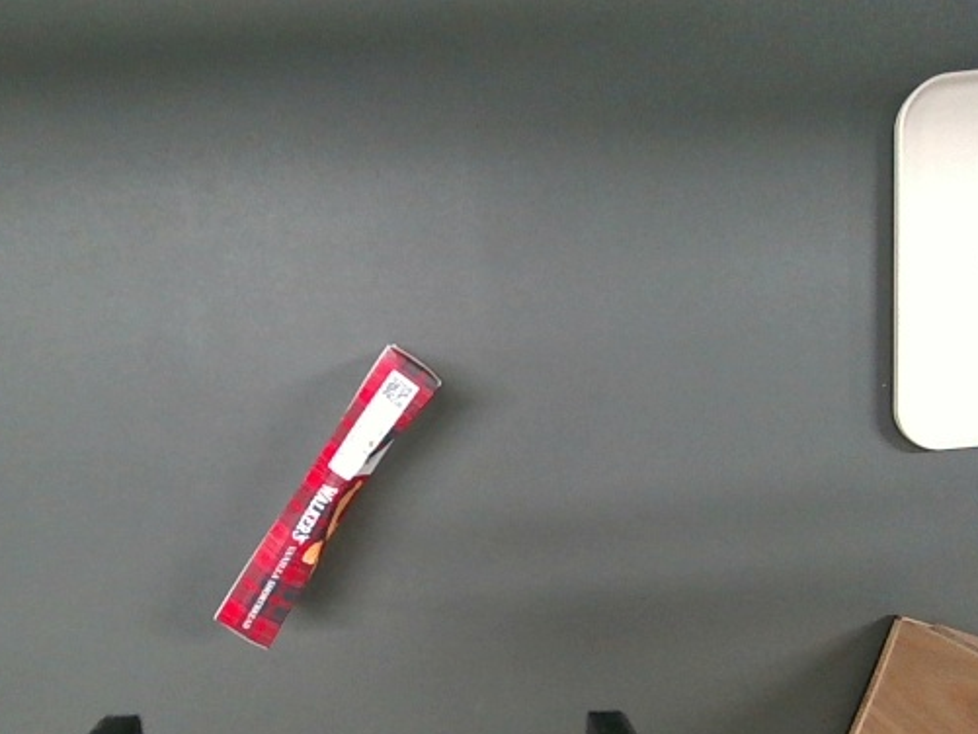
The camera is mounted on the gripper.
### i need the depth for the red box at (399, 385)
The depth is 47.0 centimeters.

